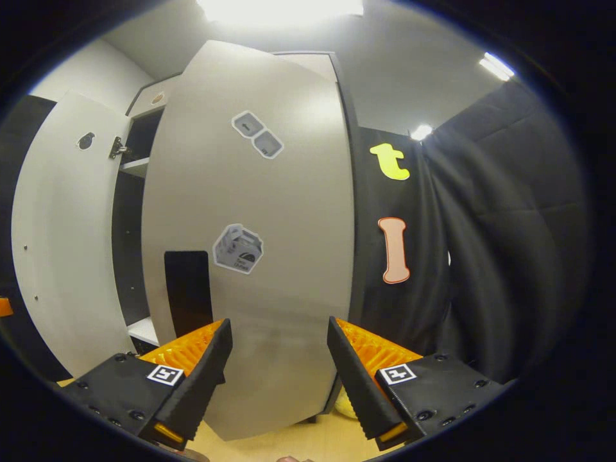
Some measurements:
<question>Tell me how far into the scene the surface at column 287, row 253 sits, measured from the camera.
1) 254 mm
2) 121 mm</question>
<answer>1)</answer>
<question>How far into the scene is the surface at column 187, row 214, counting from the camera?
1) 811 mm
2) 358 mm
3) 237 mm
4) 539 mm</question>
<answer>3)</answer>
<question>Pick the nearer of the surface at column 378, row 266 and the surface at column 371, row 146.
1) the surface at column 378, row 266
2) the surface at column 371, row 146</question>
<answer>1)</answer>
